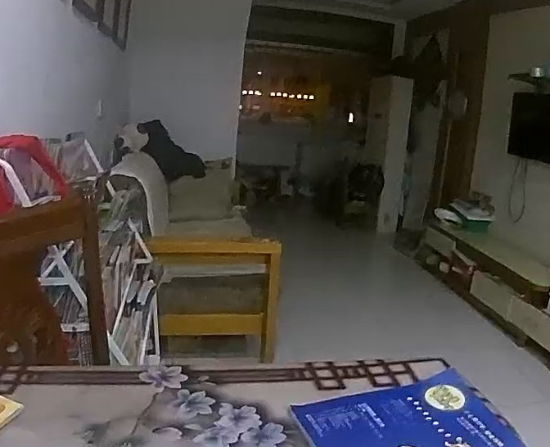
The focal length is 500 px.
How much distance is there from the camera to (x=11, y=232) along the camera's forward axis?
0.822 m

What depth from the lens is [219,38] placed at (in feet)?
11.395

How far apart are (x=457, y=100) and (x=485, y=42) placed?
61.6 cm

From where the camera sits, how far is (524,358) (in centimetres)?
242.3

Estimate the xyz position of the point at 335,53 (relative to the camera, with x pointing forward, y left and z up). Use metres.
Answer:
(5.423, -0.645, 1.933)

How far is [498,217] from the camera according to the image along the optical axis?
3.579m

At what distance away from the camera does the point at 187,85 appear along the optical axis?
357.4cm

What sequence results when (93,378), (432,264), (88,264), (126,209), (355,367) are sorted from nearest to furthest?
(93,378) → (355,367) → (88,264) → (126,209) → (432,264)

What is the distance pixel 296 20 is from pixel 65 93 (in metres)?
3.934

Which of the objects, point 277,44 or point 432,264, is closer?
point 432,264

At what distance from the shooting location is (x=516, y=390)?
208.5 centimetres

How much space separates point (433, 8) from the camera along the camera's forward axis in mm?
4550

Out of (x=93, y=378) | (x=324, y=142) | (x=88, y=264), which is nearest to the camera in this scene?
(x=93, y=378)

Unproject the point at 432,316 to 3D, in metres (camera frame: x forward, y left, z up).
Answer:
(2.951, -0.967, -0.550)

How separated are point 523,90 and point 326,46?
8.347 feet

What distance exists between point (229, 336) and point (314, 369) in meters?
1.588

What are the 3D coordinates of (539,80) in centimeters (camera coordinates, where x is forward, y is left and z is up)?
(286.6, -166.2, 101.1)

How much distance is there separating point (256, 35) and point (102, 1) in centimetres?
320.7

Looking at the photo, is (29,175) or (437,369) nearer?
(437,369)

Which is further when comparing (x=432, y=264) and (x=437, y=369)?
(x=432, y=264)

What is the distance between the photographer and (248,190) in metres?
5.963

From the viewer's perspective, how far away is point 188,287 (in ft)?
6.950

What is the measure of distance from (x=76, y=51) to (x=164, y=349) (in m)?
1.331
